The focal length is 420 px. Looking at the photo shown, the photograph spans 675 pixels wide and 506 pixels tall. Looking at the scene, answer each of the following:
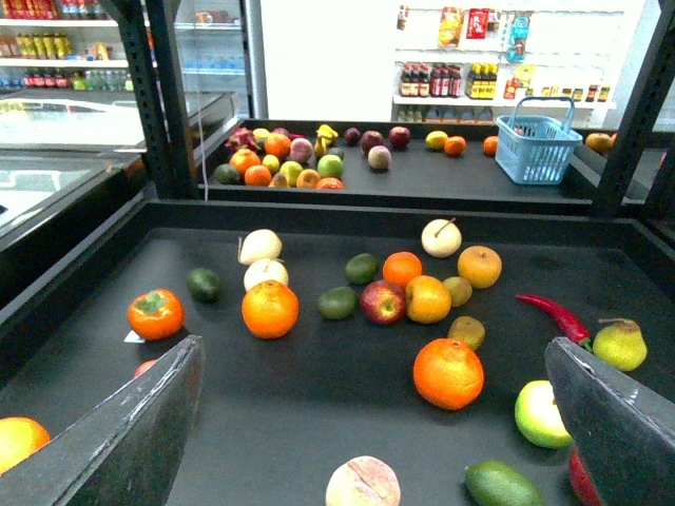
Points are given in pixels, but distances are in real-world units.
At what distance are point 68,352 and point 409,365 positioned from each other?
0.581m

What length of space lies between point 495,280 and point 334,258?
357 mm

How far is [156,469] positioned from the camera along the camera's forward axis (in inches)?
3.10

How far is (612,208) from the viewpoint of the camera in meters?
1.073

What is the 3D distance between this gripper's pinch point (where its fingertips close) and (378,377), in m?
0.599

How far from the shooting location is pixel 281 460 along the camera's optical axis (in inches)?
21.63

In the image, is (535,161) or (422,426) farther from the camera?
(535,161)

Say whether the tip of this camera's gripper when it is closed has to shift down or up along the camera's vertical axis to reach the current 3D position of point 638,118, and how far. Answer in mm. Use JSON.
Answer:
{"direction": "up", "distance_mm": 339}

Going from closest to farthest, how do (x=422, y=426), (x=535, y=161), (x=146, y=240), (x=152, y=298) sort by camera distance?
(x=422, y=426) < (x=152, y=298) < (x=146, y=240) < (x=535, y=161)

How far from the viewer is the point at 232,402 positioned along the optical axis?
629mm

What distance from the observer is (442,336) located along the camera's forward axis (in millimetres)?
756

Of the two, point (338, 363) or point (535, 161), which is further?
point (535, 161)

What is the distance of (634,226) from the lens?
3.352 feet

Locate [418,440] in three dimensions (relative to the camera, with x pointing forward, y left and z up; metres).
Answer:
(0.577, -0.111, -0.251)

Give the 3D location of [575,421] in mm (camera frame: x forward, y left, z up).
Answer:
(90, -51, -35)

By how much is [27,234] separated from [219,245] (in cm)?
38.6

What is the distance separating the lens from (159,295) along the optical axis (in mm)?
721

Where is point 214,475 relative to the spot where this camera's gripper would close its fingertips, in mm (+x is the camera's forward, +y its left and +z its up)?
(430, 165, -255)

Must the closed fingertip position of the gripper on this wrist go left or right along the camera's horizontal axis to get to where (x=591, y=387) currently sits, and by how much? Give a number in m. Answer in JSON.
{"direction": "right", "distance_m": 0.043}

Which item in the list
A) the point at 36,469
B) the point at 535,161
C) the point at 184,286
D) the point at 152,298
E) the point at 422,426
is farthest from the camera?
the point at 535,161

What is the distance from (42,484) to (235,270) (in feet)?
2.943

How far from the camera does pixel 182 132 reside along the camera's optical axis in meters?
1.074

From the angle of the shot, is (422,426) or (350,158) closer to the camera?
(422,426)

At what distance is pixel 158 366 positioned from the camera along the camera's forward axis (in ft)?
0.282

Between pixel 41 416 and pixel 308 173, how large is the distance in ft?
3.238

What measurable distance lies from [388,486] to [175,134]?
3.150 feet

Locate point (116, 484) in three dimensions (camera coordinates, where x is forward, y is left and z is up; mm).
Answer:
(68, 36, -37)
